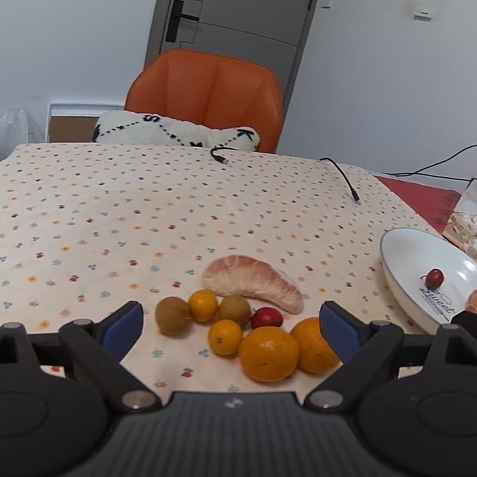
If you cut the photo vertically between the brown round fruit seen at (x=173, y=314) and the small red fruit seen at (x=266, y=315), would the small red fruit seen at (x=266, y=315) be on the left-hand piece?
Answer: no
If the white plate seen at (x=409, y=251) slid sideways at a constant speed, which way, right or left, would get it out of the photo later?
Answer: left
After the wrist spins the camera half a turn around its viewing axis, where would the brown round fruit seen at (x=173, y=314) be relative to the small red fruit seen at (x=266, y=315): left or right?
Answer: right
